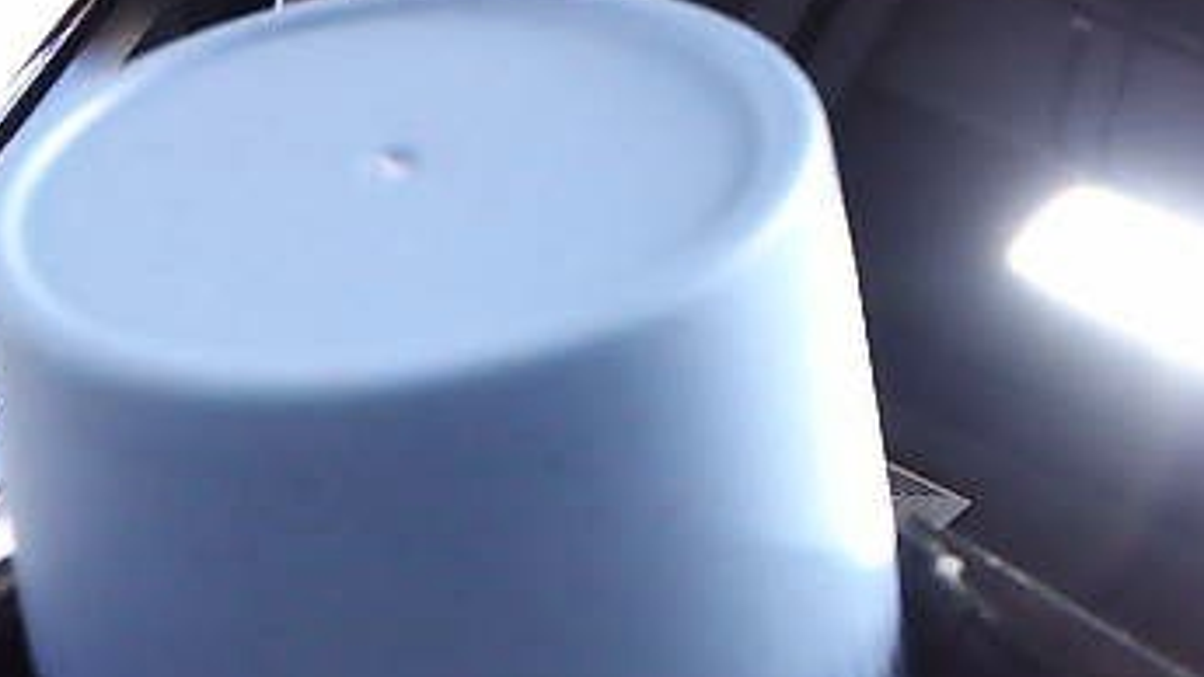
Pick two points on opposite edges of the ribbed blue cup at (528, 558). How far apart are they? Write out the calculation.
Actual size: about 5.8 cm
Opposite edges: (31, 630), (888, 507)
Apparent size = sqrt((888 - 31)^2 + (630 - 507)^2) = 866 px
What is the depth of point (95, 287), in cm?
9.5
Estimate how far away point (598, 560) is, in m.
0.09
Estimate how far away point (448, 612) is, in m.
0.09
